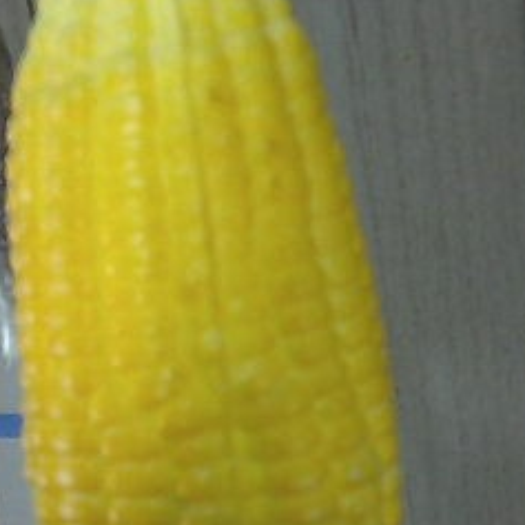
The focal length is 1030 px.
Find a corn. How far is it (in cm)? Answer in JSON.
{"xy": [213, 450], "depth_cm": 11.8}
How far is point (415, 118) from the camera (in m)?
0.241
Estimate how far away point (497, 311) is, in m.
0.249
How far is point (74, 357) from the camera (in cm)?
12.0
